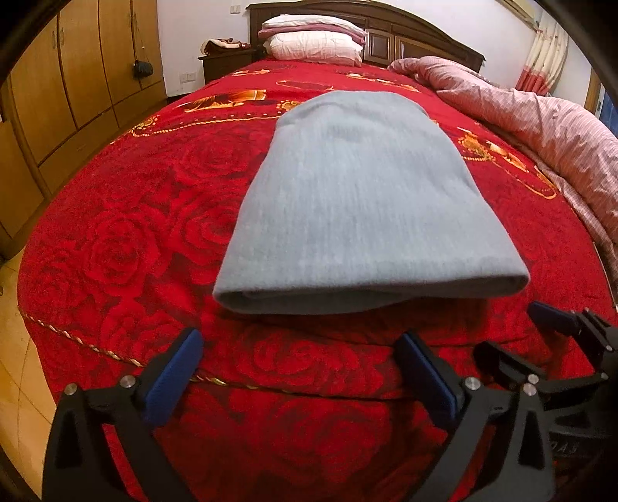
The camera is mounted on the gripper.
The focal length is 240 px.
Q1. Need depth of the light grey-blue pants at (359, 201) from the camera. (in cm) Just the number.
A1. 10.7

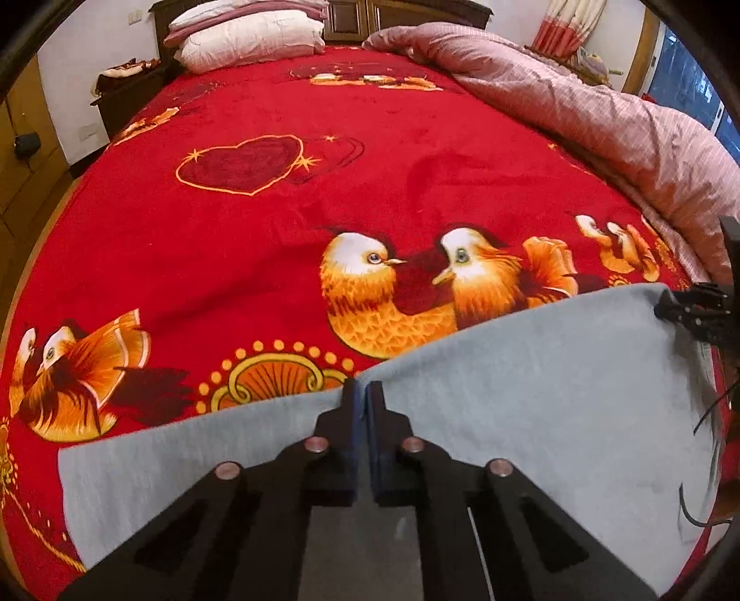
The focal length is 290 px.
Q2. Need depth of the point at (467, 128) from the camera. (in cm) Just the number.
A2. 32.5

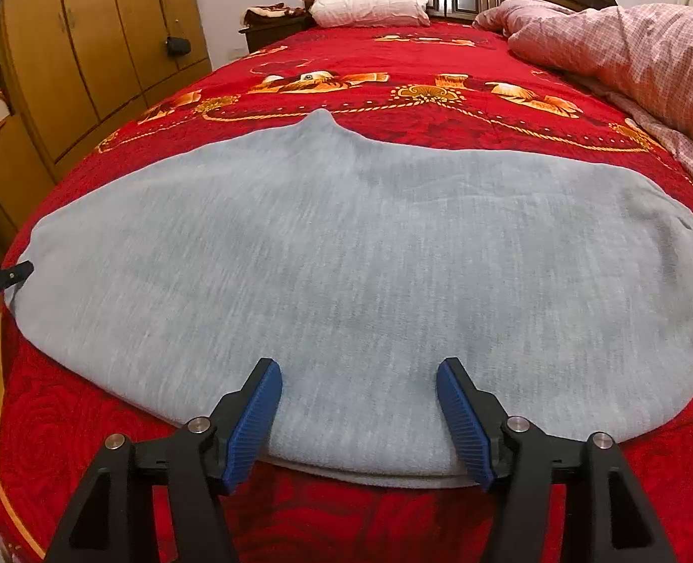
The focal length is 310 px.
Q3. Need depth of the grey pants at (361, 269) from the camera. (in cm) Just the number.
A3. 13.8

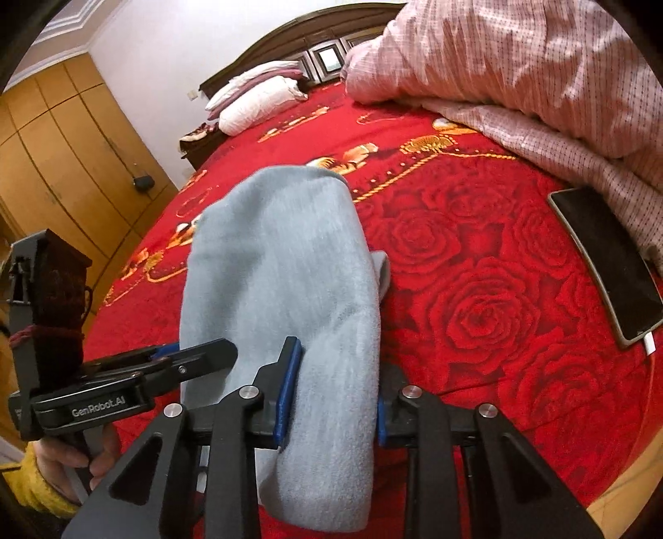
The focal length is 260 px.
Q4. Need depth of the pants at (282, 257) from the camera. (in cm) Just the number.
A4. 14.6

